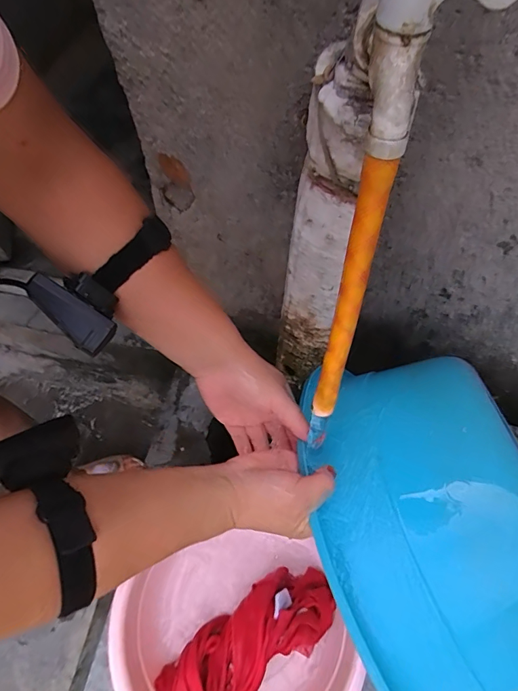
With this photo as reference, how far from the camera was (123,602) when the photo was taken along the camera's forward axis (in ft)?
2.036

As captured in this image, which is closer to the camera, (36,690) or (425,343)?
(425,343)

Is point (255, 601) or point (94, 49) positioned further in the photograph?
point (255, 601)

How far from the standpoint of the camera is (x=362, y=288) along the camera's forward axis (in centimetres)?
28.5

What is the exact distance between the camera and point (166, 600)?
68.8 cm

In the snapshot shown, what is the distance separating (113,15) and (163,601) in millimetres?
764

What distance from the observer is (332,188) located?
34.3 cm

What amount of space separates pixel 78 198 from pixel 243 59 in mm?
177

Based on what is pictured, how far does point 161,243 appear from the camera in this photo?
1.142 ft

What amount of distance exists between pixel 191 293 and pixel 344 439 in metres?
0.206

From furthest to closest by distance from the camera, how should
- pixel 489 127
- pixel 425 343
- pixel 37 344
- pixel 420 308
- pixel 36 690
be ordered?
pixel 37 344, pixel 36 690, pixel 425 343, pixel 420 308, pixel 489 127

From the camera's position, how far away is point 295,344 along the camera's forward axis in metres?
0.555

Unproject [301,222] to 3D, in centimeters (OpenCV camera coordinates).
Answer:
(4.1, -11.5, 38.9)

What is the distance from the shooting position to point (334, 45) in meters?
0.304

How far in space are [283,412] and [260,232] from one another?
0.247m

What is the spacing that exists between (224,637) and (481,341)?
23.57 inches

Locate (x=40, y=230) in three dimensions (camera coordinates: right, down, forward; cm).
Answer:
(-15.9, -8.4, 31.5)

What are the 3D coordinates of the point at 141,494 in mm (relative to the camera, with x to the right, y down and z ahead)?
(-87, 111, 318)

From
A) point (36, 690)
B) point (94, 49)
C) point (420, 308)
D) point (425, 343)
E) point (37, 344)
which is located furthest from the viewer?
point (37, 344)

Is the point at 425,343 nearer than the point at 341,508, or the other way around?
the point at 341,508

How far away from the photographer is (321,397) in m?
0.340

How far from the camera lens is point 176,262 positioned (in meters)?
0.359

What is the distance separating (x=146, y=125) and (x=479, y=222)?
364 millimetres
